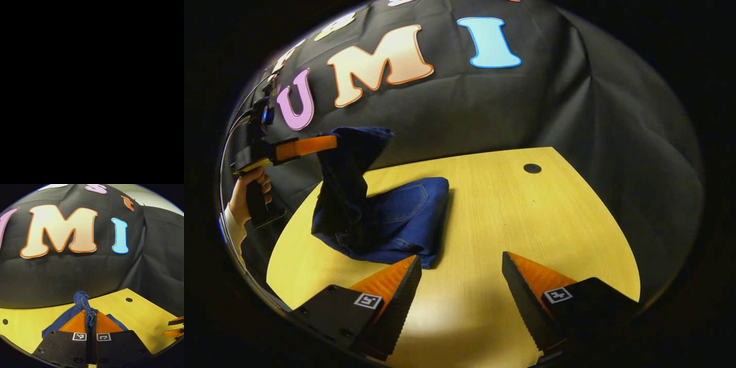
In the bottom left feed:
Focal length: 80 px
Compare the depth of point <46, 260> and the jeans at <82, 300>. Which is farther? Point <46, 260>.
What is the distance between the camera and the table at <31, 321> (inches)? About 10.0in.
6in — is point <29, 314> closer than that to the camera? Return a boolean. False
